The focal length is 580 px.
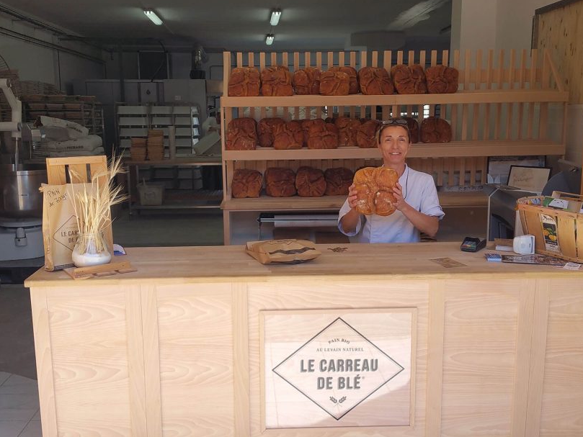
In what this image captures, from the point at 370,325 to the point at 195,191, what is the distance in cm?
882

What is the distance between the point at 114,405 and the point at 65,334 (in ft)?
1.06

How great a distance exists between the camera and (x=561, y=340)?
7.11 feet

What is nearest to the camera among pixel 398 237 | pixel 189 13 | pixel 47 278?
pixel 47 278

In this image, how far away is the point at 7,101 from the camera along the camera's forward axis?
19.7 feet

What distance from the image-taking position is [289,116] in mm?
5059

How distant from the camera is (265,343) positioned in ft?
7.05

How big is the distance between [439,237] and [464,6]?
246 cm

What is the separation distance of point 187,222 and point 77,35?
19.4 feet

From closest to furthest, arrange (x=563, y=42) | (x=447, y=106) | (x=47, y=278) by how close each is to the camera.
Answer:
(x=47, y=278) → (x=563, y=42) → (x=447, y=106)

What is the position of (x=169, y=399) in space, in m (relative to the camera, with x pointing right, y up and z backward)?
(-0.45, -0.67, -2.19)

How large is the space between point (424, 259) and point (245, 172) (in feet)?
9.31

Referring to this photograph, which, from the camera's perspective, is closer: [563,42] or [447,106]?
[563,42]

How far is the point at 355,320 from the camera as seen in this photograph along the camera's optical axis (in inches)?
84.3

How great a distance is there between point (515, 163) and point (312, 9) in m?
6.26

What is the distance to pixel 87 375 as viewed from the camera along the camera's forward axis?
217 cm

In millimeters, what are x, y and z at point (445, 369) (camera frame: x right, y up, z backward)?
(584, -573, -2178)

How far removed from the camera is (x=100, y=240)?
2.19m

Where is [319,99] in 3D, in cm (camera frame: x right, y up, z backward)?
(22, 93, -456)

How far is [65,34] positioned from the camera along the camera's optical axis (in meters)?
11.8

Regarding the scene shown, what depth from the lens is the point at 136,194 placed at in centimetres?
973

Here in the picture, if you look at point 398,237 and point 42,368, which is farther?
point 398,237

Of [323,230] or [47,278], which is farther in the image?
[323,230]
